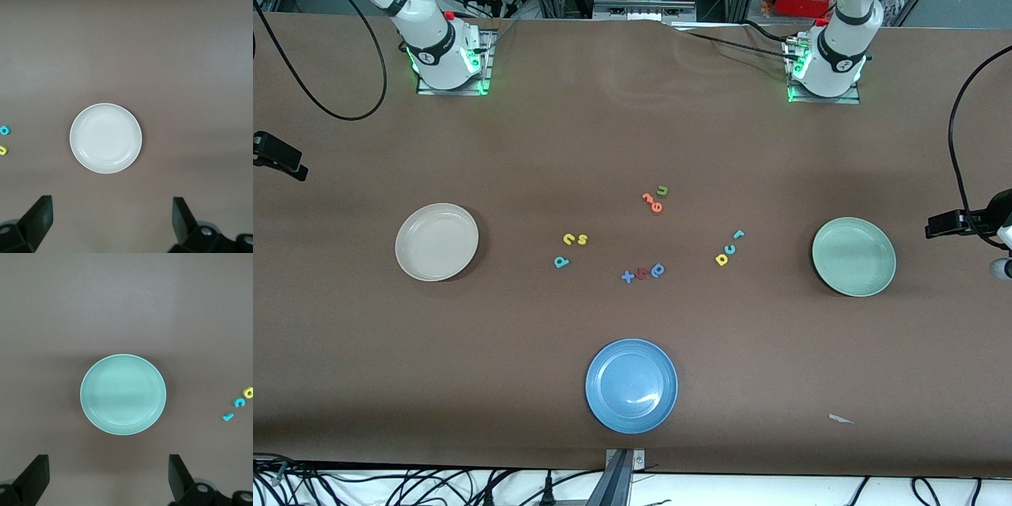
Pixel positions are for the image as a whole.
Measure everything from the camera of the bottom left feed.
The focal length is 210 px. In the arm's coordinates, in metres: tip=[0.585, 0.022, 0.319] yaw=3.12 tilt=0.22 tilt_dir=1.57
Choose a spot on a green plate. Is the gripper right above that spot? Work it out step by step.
Green plate: pixel (123, 394)
Where the gripper would land: (117, 366)
Offset right in the picture: about 0.013 m
Offset up in the picture: about -0.070 m
Picture right, in the arm's axes = (cos(yaw), sin(yaw)) = (cos(3.12), sin(3.12)) = (-1.000, 0.022)
Picture up, in the arm's axes = (-sin(yaw), cos(yaw)) = (-0.022, -1.000)
Move = offset right * picture right + offset up * picture up = 0.013 * (-1.000, 0.022) + (-0.070) * (-0.022, -1.000) = (-0.011, 0.070) m
New position = tip + move = (0.585, 0.022) + (-0.011, 0.070) = (0.574, 0.092) m
Length of the move = sqrt((-0.011)^2 + 0.070^2) = 0.071 m
Lined up (within 0.02 m)? 0.071 >= 0.02, so no
